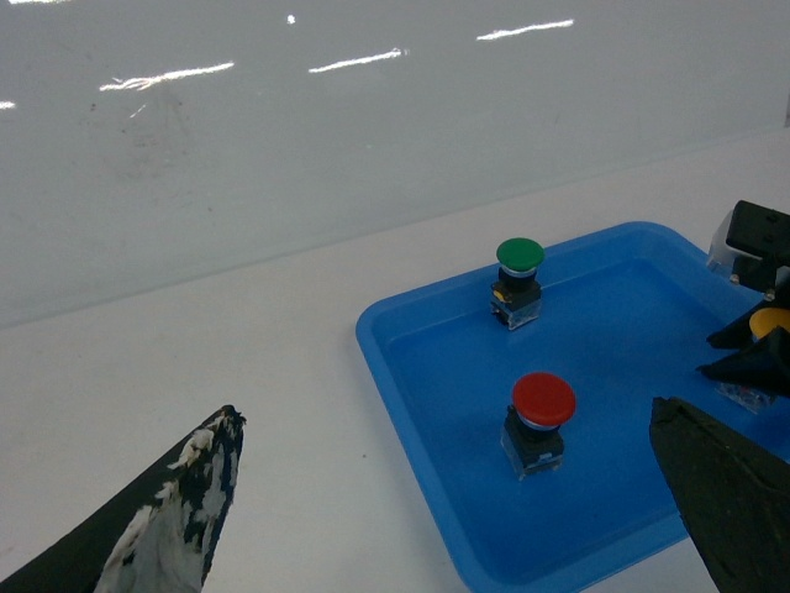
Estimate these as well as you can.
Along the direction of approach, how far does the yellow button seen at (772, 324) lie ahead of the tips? 0.199 m
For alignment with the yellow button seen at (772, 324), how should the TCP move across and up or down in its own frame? 0.234 m right, then 0.104 m down
